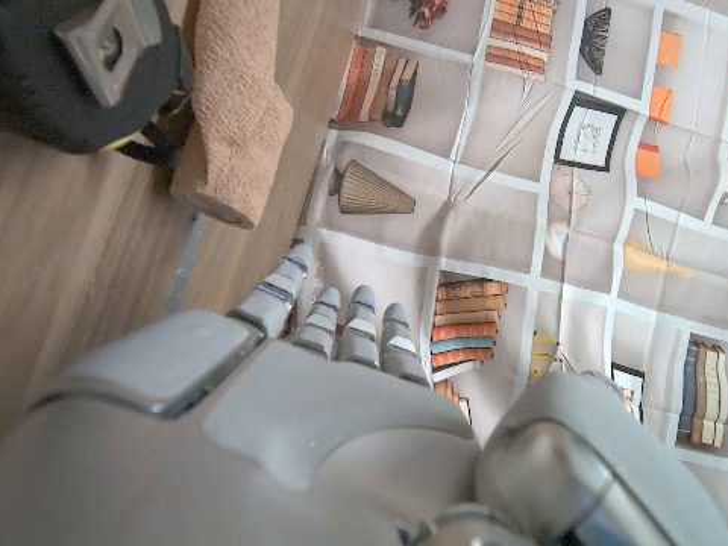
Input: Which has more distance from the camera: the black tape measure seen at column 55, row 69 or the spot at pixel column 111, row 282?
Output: the spot at pixel column 111, row 282
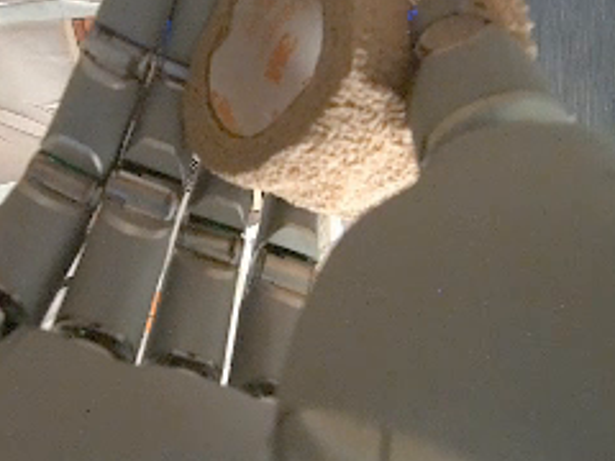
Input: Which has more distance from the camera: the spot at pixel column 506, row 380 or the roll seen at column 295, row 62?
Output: the roll seen at column 295, row 62
